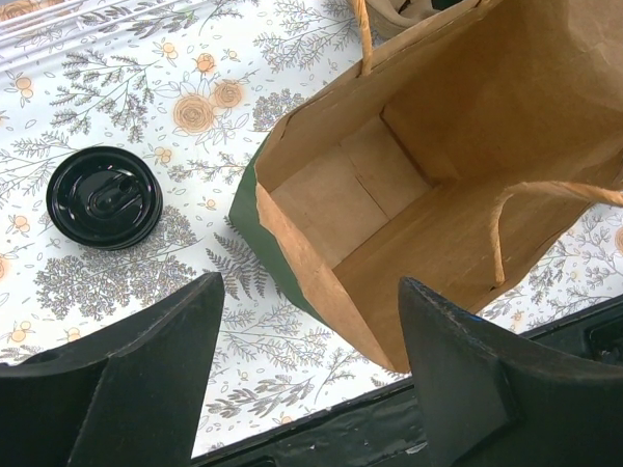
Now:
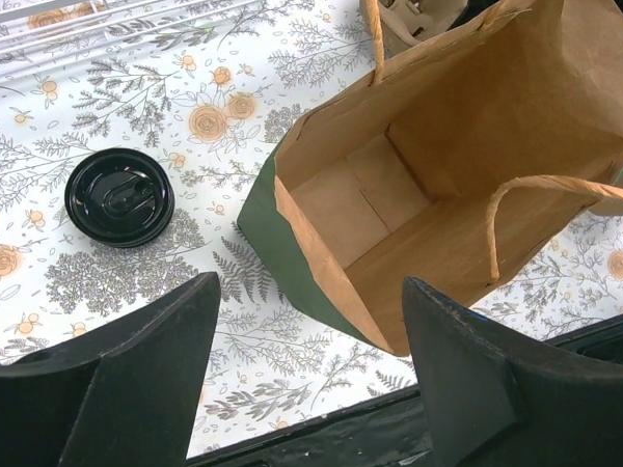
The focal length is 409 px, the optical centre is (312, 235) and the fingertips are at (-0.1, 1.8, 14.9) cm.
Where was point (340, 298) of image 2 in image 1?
[333, 312]
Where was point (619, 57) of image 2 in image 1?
out of view
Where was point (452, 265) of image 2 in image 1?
[453, 260]
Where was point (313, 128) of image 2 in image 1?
[298, 124]
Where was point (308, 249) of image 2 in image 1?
[296, 261]
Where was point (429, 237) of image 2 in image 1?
[429, 224]
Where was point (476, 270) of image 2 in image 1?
[479, 268]
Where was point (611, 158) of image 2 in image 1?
out of view
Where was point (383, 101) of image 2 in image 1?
[375, 87]
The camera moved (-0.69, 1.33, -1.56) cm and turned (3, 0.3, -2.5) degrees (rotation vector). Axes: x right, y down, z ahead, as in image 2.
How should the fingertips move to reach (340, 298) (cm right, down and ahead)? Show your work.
In image 1: (333, 312)
Lens distortion: small
Corrected for the turn = (333, 312) rotated by (-3, -0.3, 2.5) degrees = (327, 335)
Shift in y = 335 − 298 = 37 px
Pixels from centre = 335 − 235 = 100 px
Depth = (focal length × move down − pixels from centre × move ahead) ÷ shift = (409 × 1.33 − 100 × (-1.56)) ÷ 37 = (543.97 − (-156)) ÷ 37 = 699.97 ÷ 37 = 18.9 cm
Right of the camera = (x − centre x) × depth ÷ focal length = (340 − 312) × 18.9 ÷ 409 = 1.3 cm
Down from the camera = (y − centre y) × depth ÷ focal length = (298 − 235) × 18.9 ÷ 409 = 2.9 cm
From the fingertips = (right, down, depth) − fingertips = (1.3, 2.9, 18.9) − (-0.1, 1.8, 14.9) = (1.4, 1.1, 4.0) cm
Between the fingers? no
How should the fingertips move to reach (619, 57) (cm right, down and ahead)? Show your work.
In image 1: out of view, so can't triangulate
Depth ≈ 23.6 cm
Right of the camera ≈ 18.0 cm
Down from the camera ≈ -10.4 cm
From the fingertips = (right, down, depth) − fingertips = (18.0, -10.4, 23.6) − (-0.1, 1.8, 14.9) = (18.1, -12.2, 8.7) cm
Between the fingers? no
